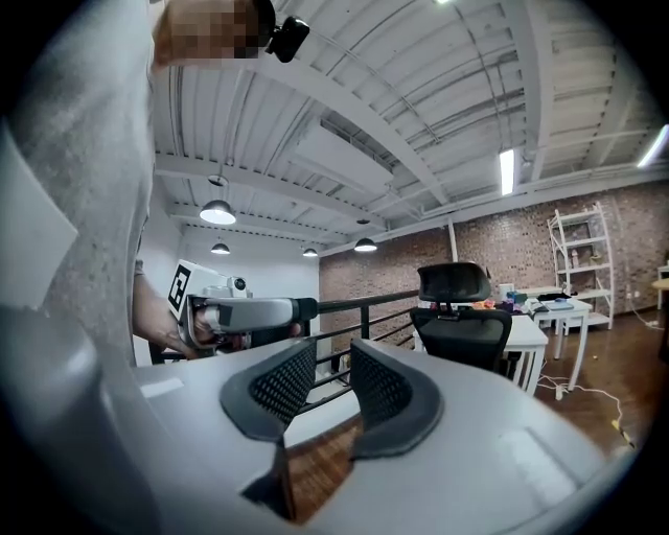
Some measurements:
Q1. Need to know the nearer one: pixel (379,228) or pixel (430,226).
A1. pixel (430,226)

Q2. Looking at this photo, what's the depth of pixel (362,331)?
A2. 1.33 m

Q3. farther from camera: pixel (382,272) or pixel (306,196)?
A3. pixel (382,272)

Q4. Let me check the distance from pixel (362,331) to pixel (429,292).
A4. 0.83 m

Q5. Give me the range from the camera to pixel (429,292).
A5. 0.68 m

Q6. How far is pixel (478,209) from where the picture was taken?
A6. 2.71 m

